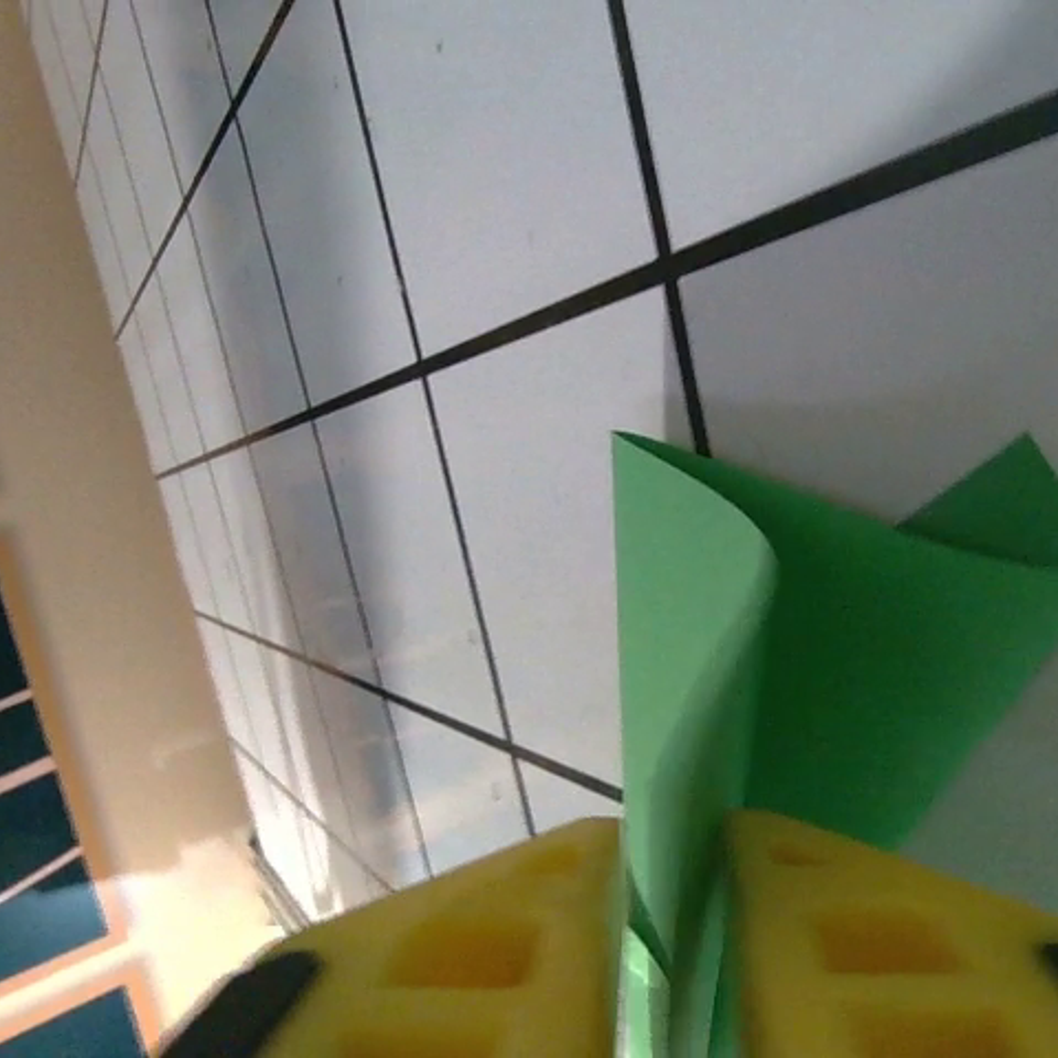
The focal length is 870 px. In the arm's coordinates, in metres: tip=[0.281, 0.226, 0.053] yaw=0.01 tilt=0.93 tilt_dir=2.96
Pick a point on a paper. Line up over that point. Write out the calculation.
Paper: at (821, 655)
Where the gripper would land: (894, 742)
Gap right in the image ≈ -0.012 m
Gap up in the image ≈ 0.008 m
Image right, in the arm's axes = (cos(yaw), sin(yaw)) = (cos(0.01), sin(0.01)) = (1.000, 0.010)
Image up, in the arm's axes = (-sin(yaw), cos(yaw)) = (-0.010, 1.000)
Move = gap right × image right + gap up × image up = -0.012 × (1.000, 0.010) + 0.008 × (-0.010, 1.000) = (-0.012, 0.008) m
Goal = tip + move = (0.281, 0.226) + (-0.012, 0.008) = (0.269, 0.234) m
Distance to move = √((-0.012)² + 0.008²) = 0.014 m
Lined up before the move (within 0.02 m)? 0.014 < 0.02, so yes
